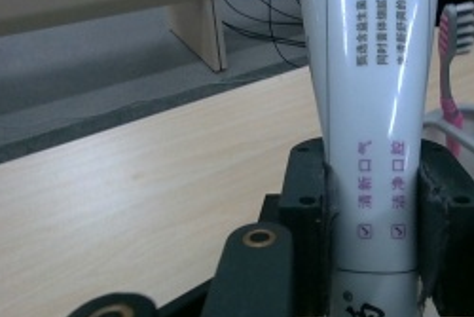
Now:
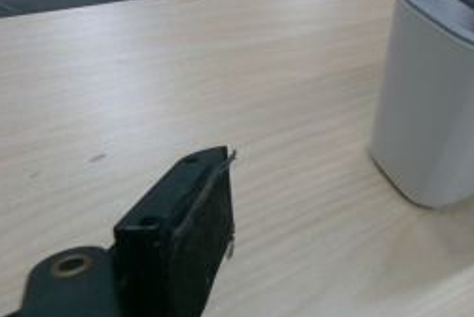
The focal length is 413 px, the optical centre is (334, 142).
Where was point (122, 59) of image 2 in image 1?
[46, 231]
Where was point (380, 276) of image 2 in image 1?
out of view
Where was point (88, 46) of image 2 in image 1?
[11, 218]
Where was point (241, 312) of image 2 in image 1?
out of view
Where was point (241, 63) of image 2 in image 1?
[170, 215]
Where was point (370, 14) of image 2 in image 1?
[302, 128]
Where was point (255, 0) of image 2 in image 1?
[186, 130]
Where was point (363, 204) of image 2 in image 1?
out of view
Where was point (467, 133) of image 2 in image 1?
out of view
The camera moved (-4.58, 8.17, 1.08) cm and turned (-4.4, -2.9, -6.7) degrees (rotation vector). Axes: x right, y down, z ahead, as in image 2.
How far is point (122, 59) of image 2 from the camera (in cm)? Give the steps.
Same point in image 1: (46, 231)
Lens distortion: small
With the camera's turn undone = (46, 231) rotated by (4.4, 2.9, 6.7) degrees = (73, 165)
Disparity in y = 165 − 59 = 106 px
Pixels from centre = 165 − 142 = 23 px
Depth = (focal length × move down − pixels from centre × move ahead) ÷ disparity = (413 × 8.17 − 23 × 1.08) ÷ 106 = (3374.21 − 24.84) ÷ 106 = 3349.37 ÷ 106 = 31.6 cm
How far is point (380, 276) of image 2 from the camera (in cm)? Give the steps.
Same point in image 1: out of view, so can't triangulate
Estimated depth ≈ 21.1 cm
